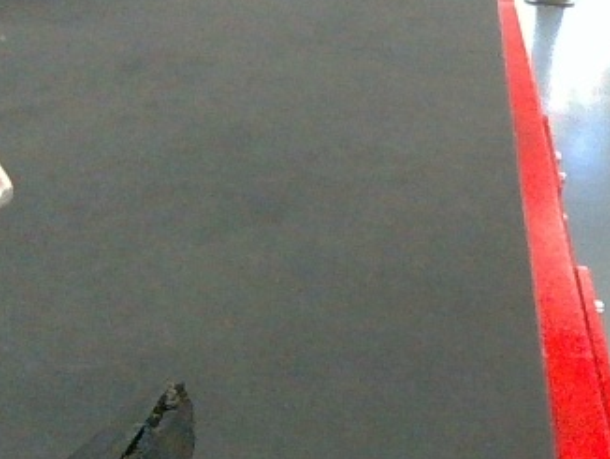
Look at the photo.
Distance of point (319,356) relative to point (169,433)? Give it in inches.
=> Estimated: 13.9 inches.
Tell me how far into the scene point (169,433) sits, measured from the camera. Give it in inches.
=> 3.7 inches.
Work out how far point (319,356) is from the camera's viewpoint. Give it in inches.
=> About 17.5 inches from the camera.
